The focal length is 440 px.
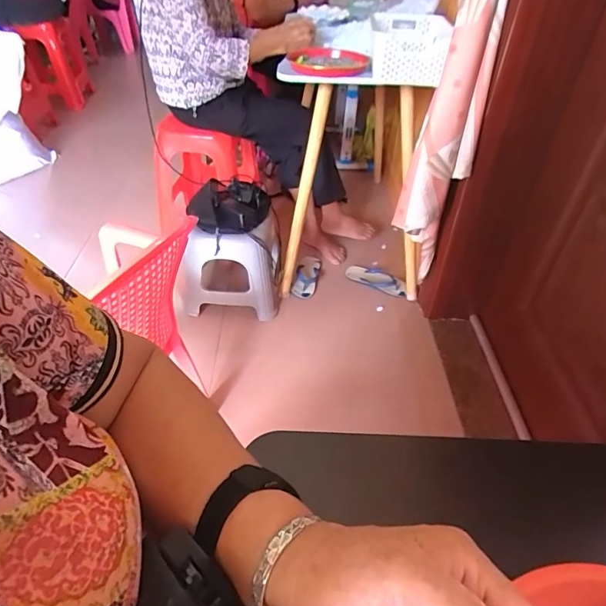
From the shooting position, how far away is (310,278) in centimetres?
166.4

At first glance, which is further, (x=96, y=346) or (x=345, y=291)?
(x=345, y=291)

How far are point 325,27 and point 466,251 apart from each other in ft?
3.078

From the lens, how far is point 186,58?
1.331m

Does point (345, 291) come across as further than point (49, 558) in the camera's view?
Yes

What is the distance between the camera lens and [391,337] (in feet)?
4.899

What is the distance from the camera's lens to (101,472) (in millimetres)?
231

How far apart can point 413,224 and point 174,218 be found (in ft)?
2.816

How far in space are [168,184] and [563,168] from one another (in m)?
1.250

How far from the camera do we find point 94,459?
0.235 metres

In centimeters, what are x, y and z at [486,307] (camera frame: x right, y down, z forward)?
(61.1, 1.7, 148.1)

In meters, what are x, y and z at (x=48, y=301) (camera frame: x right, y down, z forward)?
(-0.142, -0.001, 0.247)

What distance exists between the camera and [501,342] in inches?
58.23

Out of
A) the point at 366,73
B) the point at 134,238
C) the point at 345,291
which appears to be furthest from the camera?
the point at 345,291

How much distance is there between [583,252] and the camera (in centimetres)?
105.9

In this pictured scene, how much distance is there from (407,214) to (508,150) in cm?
31.3

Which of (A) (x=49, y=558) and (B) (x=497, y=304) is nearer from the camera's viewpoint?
(A) (x=49, y=558)

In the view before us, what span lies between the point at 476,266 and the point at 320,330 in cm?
55.4

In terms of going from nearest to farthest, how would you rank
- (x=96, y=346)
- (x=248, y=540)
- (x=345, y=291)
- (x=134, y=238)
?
(x=248, y=540) → (x=96, y=346) → (x=134, y=238) → (x=345, y=291)

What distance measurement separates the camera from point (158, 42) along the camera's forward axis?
52.89 inches

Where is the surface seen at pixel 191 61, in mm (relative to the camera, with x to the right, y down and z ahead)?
(-327, -710, 1308)

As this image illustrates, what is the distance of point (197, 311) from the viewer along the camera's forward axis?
4.978ft

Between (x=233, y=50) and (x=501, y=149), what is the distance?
2.565 ft
